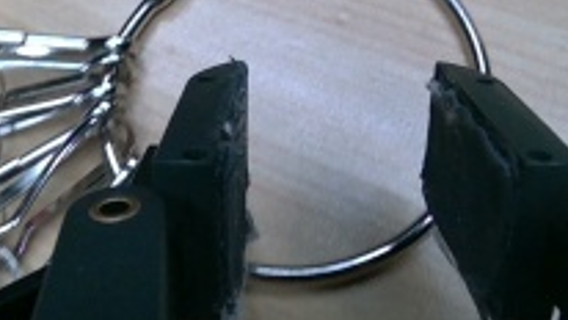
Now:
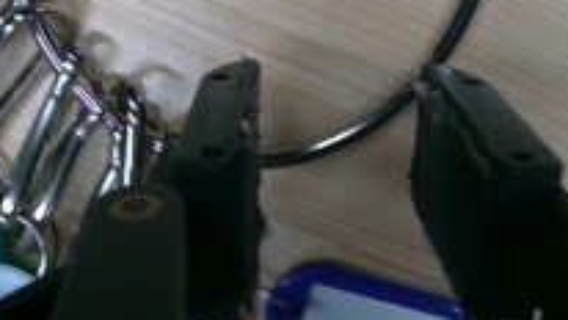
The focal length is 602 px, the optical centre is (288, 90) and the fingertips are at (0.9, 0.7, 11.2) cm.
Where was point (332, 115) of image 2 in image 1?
[358, 238]
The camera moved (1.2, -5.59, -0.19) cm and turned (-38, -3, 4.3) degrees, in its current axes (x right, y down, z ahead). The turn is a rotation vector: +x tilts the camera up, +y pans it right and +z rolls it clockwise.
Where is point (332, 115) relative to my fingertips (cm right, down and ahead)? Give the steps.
In image 1: (358, 238)
Lens distortion: small
Corrected for the turn = (358, 238) rotated by (38, 3, -4.3) degrees = (393, -188)
Parallax in y = -188 - 115 = -303 px
Pixels from centre = -188 - 90 = -278 px
Depth = (focal length × move down - pixels from centre × move ahead) / parallax = (602 × (-5.59) - (-278) × (-0.19)) / (-303) = (-3365.18 - 52.82) / (-303) = -3418 / (-303) = 11.3 cm
Right of the camera = (x - centre x) × depth / focal length = (332 - 288) × 11.3 / 602 = 0.8 cm
Down from the camera = (y - centre y) × depth / focal length = (115 - 90) × 11.3 / 602 = 0.5 cm
From the fingertips = (right, down, depth) - fingertips = (0.8, 0.5, 11.3) - (0.9, 0.7, 11.2) = (-0.1, -0.2, 0.1) cm
Would the fingertips close on that exact spot? yes
